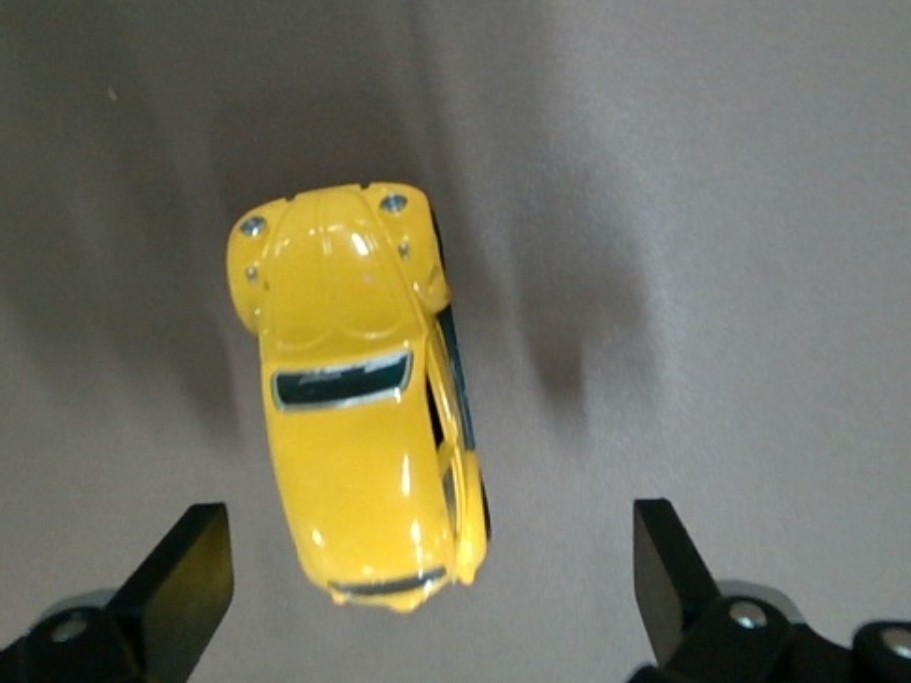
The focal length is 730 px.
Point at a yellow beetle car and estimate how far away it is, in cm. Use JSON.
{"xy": [337, 283], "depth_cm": 13.9}
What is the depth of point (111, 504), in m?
0.18
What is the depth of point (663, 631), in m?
0.12
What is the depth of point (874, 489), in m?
0.19
